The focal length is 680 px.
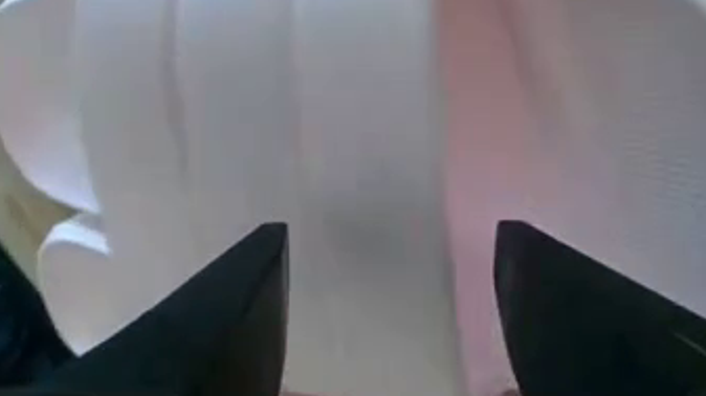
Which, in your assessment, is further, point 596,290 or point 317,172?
point 317,172

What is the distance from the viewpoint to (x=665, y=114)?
11.6 cm

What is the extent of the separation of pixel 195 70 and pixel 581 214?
79mm

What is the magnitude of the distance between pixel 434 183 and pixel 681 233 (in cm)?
4.8

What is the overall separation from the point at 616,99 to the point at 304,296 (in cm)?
6.8

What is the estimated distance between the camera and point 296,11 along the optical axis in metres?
0.111

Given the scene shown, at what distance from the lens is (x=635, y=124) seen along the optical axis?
4.74 inches

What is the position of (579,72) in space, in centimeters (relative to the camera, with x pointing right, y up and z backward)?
(4.0, 2.3, -12.1)

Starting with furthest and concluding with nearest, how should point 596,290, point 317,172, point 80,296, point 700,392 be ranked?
point 80,296 > point 317,172 > point 596,290 > point 700,392

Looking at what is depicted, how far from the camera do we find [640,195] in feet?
0.410

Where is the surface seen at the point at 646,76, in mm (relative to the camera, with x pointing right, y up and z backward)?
(50, 21, -115)

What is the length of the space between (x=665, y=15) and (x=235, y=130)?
7.6cm

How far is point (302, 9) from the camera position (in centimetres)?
11.1

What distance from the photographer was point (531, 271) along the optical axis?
93mm

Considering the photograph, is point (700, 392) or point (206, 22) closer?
point (700, 392)

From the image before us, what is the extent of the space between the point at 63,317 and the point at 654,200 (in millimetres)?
230

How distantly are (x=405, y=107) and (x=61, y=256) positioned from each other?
0.191 metres

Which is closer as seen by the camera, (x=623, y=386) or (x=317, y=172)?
(x=623, y=386)

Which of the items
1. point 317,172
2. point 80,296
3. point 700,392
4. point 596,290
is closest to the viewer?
point 700,392

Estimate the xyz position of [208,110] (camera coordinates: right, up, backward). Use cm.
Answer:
(-2.8, 1.7, -12.8)

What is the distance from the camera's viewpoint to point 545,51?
0.122 metres

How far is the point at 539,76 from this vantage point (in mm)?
125

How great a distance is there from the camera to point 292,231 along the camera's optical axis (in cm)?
12.8
